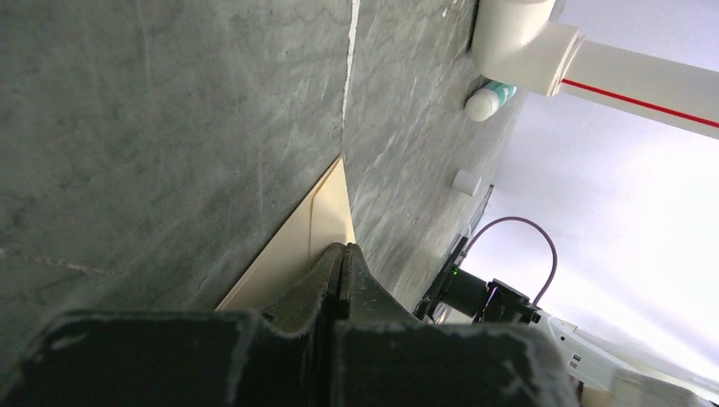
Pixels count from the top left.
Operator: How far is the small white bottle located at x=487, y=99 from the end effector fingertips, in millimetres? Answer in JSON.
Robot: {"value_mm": 151}
